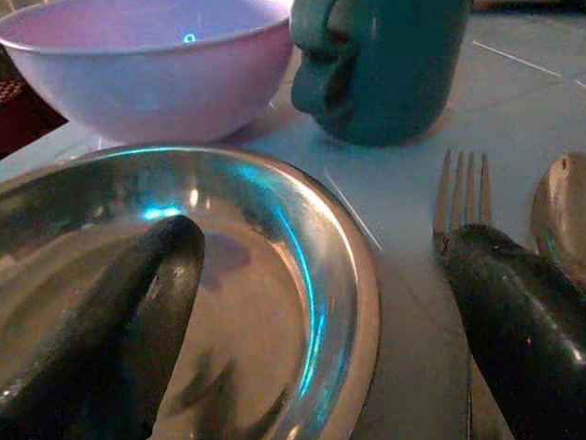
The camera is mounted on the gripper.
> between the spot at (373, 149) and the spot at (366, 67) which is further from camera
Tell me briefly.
The spot at (373, 149), by depth.
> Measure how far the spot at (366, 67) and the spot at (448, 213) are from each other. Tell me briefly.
roughly 6.9 cm
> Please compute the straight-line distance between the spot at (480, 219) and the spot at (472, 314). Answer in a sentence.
I'd say 7.6 cm.
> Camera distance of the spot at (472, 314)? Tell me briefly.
8.4 cm from the camera.
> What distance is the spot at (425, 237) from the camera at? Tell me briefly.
About 14.4 cm from the camera.
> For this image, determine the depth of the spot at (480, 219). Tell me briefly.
Depth: 14.9 cm.
